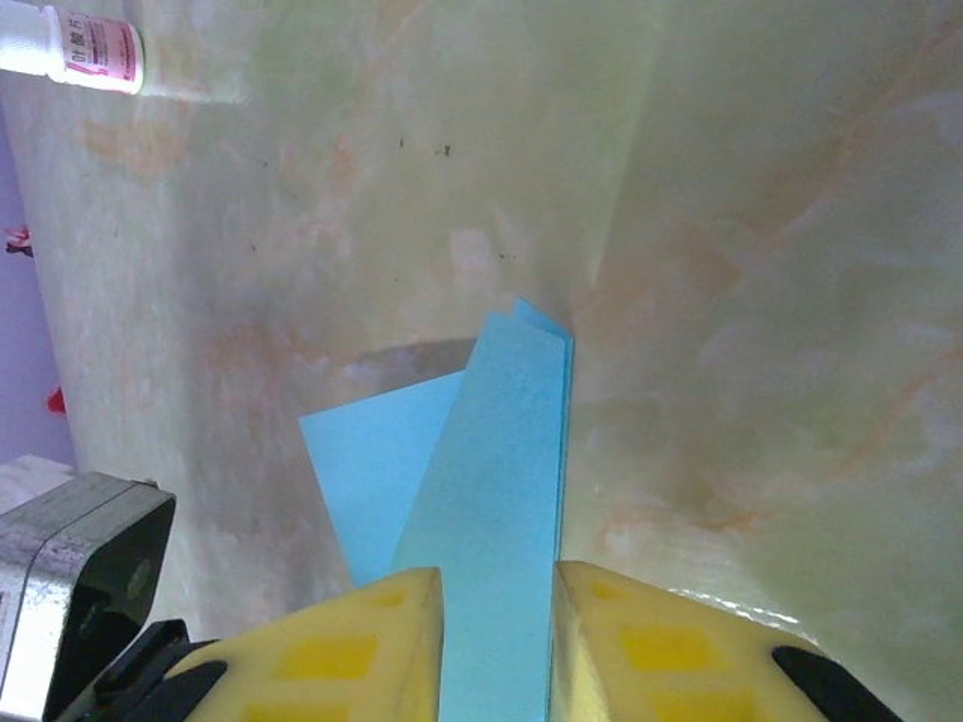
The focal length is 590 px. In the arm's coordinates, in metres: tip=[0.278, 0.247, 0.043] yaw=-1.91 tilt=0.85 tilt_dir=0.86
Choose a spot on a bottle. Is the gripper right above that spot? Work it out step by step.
Bottle: at (72, 53)
Spot straight below the gripper: (611, 530)
Offset right in the picture ≈ -0.240 m
Offset up in the picture ≈ 0.144 m
Picture right, in the arm's axes = (cos(yaw), sin(yaw)) = (cos(-1.91), sin(-1.91)) = (-0.333, -0.943)
Picture up, in the arm's axes = (-sin(yaw), cos(yaw)) = (0.943, -0.333)
Move = offset right · picture right + offset up · picture up = -0.240 · (-0.333, -0.943) + 0.144 · (0.943, -0.333) = (0.216, 0.178) m
Goal = tip + move = (0.278, 0.247) + (0.216, 0.178) = (0.494, 0.425) m
Length of the move = √(0.216² + 0.178²) = 0.280 m
Lined up (within 0.02 m)? 0.280 ≥ 0.02, so no
